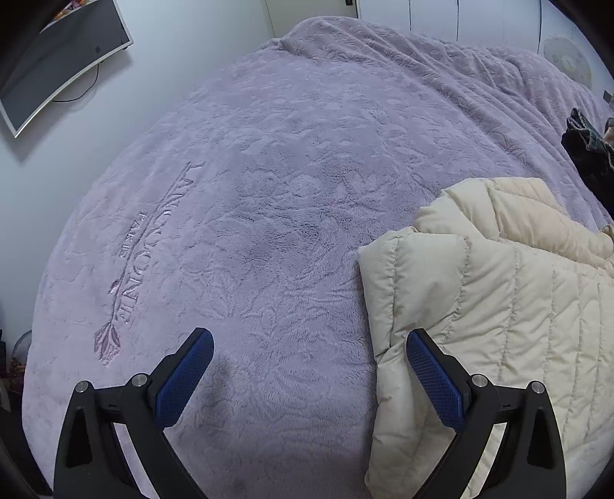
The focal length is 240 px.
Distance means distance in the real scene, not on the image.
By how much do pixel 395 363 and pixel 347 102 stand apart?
32.1 cm

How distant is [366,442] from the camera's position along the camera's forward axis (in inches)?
3.92

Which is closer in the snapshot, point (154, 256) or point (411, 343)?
point (411, 343)

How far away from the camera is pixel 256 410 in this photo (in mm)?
115

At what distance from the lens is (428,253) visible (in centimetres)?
10.7

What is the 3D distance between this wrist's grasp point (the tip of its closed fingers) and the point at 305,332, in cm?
0.9

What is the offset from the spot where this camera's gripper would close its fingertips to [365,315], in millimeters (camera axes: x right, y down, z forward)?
(34, -2, 5)

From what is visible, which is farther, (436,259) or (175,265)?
(175,265)

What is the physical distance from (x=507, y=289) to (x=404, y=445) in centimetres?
9.6

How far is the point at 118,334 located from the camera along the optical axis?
0.492ft

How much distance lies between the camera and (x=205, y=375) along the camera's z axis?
0.13 m

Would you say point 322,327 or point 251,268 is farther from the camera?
point 251,268

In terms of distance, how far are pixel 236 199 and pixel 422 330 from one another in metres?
0.17

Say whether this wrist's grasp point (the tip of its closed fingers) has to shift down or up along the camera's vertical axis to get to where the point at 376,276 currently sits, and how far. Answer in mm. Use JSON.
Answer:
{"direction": "up", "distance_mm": 27}

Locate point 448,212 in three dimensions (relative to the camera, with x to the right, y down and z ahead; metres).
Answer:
(0.085, -0.029, 0.124)

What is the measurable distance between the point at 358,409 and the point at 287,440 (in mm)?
44

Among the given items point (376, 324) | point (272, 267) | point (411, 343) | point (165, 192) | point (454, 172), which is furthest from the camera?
point (165, 192)

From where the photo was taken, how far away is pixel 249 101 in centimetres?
31.7

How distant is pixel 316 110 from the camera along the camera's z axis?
0.869 feet

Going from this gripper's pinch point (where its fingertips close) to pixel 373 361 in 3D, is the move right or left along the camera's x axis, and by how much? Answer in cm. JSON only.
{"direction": "right", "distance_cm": 3.7}

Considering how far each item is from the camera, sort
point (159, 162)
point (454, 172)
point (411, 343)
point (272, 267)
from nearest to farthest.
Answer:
1. point (411, 343)
2. point (272, 267)
3. point (454, 172)
4. point (159, 162)

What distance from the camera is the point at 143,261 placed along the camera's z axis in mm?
181

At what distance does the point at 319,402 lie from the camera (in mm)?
115

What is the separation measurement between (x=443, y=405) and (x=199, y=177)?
27.1 cm

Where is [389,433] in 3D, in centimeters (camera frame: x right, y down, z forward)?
(3.9, 8.3, 8.6)

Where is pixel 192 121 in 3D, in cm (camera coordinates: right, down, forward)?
(-19.6, -23.5, 31.2)

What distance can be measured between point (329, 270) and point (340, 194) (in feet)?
0.22
